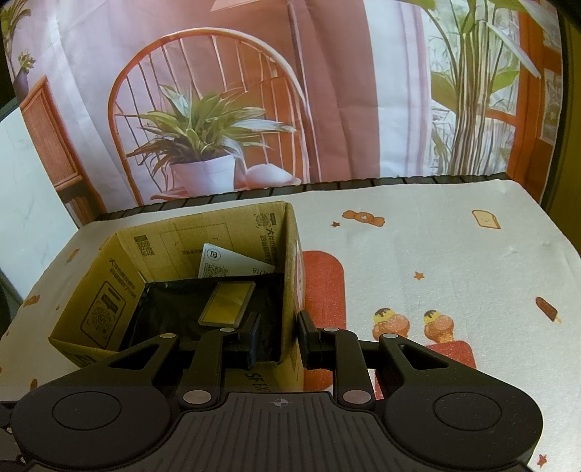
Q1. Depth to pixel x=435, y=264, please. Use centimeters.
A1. Around 28.1 cm.

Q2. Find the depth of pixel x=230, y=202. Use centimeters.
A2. Roughly 49.8 cm from the viewpoint.

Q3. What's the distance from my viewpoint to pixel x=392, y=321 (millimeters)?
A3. I'd estimate 242 mm.

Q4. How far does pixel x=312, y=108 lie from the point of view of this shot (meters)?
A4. It's roughly 0.394 m from the lens.

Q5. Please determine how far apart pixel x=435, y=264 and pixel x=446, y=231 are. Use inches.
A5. About 2.7 in, straight-line.

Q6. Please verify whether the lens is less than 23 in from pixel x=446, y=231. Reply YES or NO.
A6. YES

